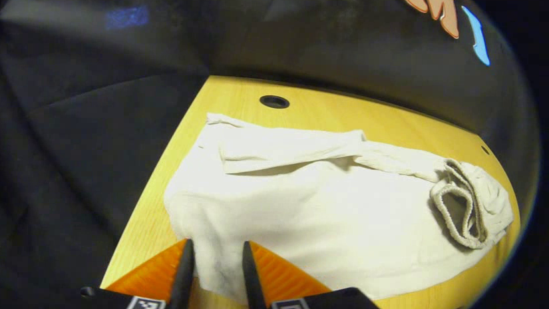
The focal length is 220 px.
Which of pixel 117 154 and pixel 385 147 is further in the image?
pixel 117 154

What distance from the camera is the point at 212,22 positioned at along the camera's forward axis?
0.333 meters

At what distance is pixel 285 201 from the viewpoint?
18.1 cm

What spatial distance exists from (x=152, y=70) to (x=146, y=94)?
60 millimetres

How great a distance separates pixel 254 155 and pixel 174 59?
1.074 ft

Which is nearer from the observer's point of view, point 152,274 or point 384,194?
point 152,274

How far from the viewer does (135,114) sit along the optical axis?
36.9 cm

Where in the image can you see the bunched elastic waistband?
(465, 209)

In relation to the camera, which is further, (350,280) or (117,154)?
(117,154)

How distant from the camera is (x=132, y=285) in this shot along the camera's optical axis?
0.215 ft

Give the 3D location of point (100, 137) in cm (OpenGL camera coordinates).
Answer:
(-35.2, 4.4, -32.8)

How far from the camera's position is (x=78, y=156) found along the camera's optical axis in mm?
300

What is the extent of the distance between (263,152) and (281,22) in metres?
0.320

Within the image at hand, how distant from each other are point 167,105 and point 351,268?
458 mm

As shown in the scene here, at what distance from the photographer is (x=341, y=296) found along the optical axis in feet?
0.237

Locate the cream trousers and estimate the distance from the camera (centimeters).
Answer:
(325,209), 18.0 centimeters

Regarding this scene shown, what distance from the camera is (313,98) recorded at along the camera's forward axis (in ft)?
1.401

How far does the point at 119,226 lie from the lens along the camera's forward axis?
423 millimetres

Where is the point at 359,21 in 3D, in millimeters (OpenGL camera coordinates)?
(200, 303, -335)
